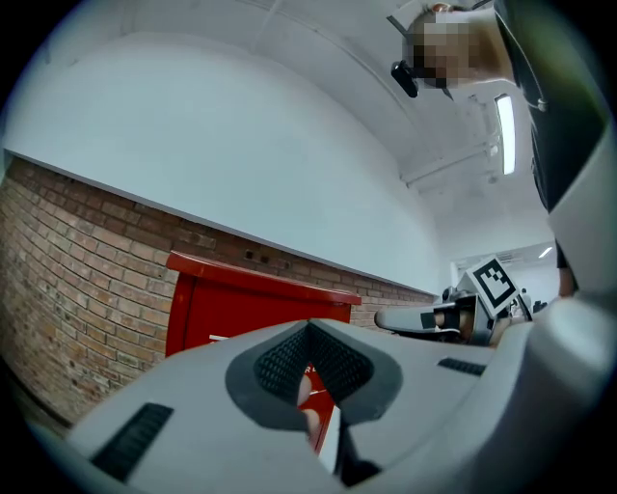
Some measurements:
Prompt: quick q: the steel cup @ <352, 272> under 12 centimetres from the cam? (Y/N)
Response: I can't find the steel cup in this picture.

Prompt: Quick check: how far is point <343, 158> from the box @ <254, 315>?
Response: About 110.5 centimetres.

